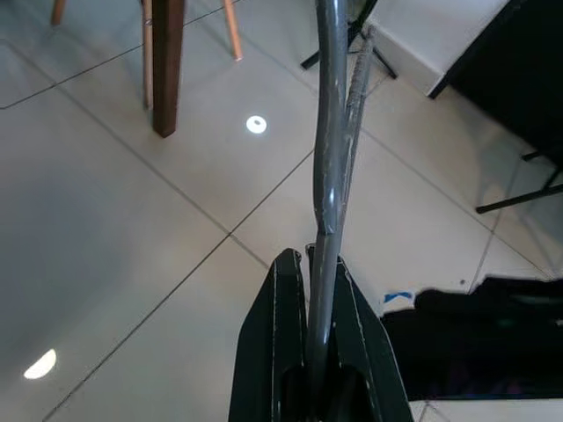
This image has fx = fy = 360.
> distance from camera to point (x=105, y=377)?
From where the picture was taken, point (x=105, y=377) is about 67.0cm away.
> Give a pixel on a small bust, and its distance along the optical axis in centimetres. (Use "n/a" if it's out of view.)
n/a
